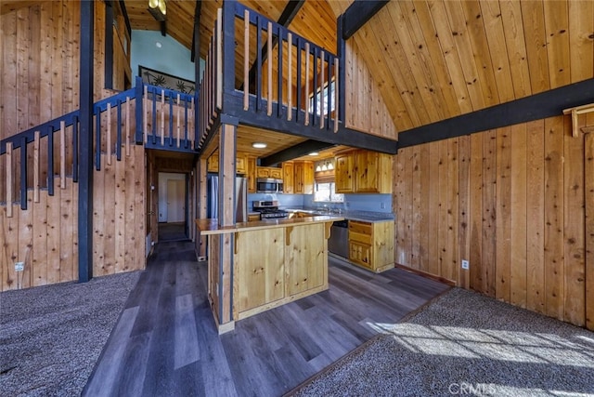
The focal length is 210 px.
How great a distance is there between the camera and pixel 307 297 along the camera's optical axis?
274 cm

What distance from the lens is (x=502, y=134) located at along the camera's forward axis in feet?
8.83

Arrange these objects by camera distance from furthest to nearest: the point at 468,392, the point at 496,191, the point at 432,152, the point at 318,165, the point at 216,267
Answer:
the point at 318,165
the point at 432,152
the point at 496,191
the point at 216,267
the point at 468,392

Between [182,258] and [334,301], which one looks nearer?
[334,301]

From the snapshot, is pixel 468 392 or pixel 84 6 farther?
pixel 84 6

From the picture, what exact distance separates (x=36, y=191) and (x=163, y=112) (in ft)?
6.82

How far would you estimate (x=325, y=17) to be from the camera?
12.4 feet

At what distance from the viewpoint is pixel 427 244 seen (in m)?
3.46

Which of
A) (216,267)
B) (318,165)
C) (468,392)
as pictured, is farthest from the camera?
(318,165)

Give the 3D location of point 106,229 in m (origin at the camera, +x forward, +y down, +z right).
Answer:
(3.45, 0.50, -3.12)

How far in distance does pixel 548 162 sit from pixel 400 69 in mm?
2090

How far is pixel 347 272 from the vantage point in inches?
142

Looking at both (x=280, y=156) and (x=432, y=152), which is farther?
(x=280, y=156)

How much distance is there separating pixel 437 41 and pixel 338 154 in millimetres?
2458

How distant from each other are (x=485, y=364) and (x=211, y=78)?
398 cm

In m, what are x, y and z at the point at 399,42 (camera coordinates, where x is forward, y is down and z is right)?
(2.82, -2.08, 1.37)

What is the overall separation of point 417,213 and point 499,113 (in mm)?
1699

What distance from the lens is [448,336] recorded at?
202cm

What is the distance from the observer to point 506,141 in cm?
267

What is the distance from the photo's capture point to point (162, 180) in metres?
9.07

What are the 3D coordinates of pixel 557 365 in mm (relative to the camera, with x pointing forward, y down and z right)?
(1675, 1327, 2068)

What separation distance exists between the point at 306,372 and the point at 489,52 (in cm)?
371

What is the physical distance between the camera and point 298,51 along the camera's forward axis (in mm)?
2605
